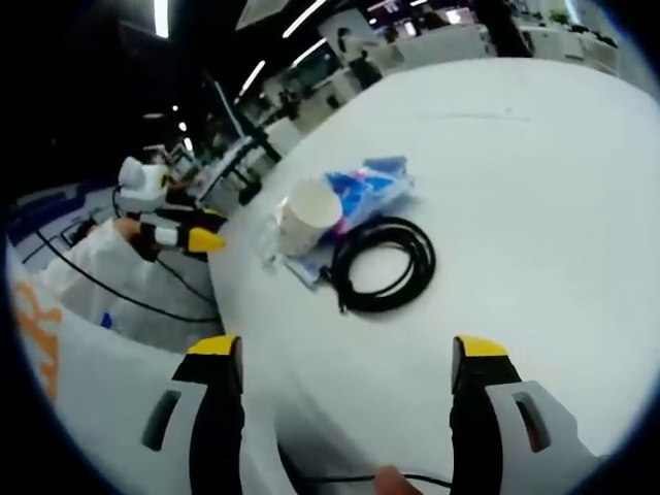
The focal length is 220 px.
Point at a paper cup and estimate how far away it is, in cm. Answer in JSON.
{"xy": [312, 206], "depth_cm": 23.8}
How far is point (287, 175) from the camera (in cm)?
60.3
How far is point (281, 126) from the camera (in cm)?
188.9
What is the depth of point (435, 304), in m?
0.174
